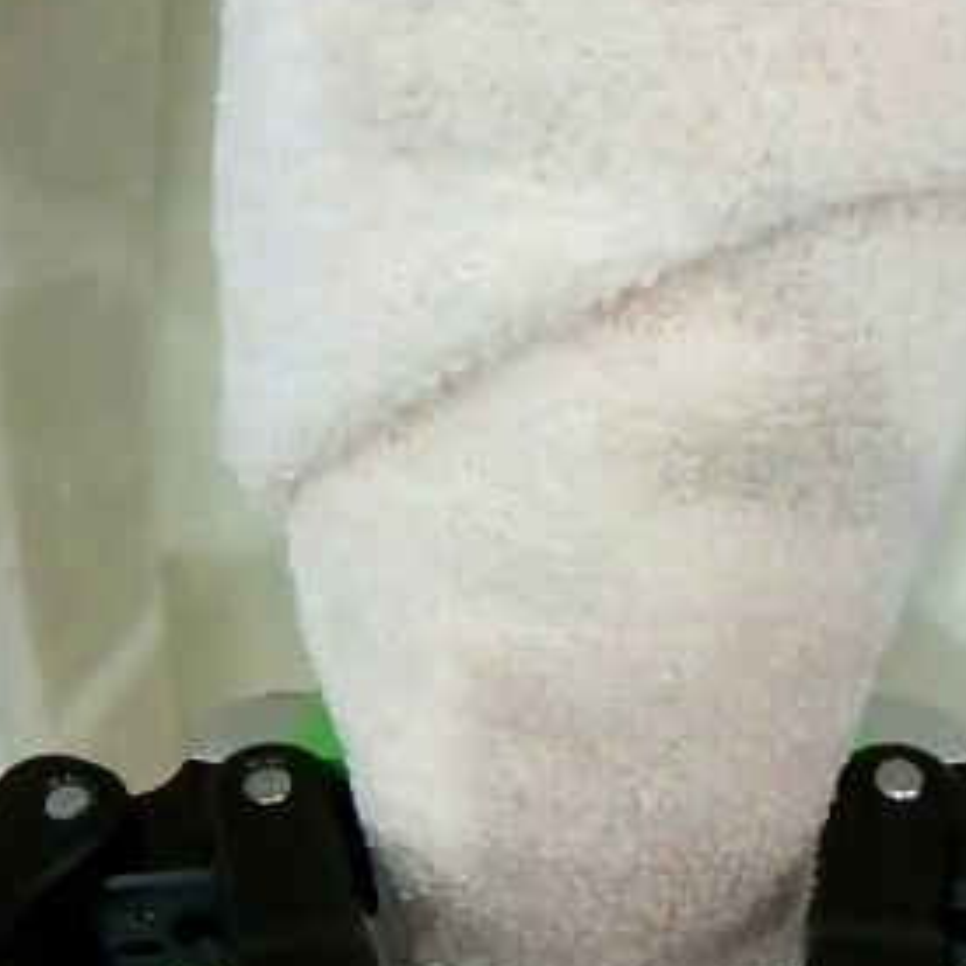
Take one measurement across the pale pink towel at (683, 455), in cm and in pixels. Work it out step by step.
Actual size ~ 6.1 cm
Endpoints: (226, 437), (950, 467)
Size in pixels = sqrt((950 - 226)**2 + (467 - 437)**2) = 725 px
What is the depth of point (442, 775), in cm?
10.2
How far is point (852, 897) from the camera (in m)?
0.09
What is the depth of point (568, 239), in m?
0.09
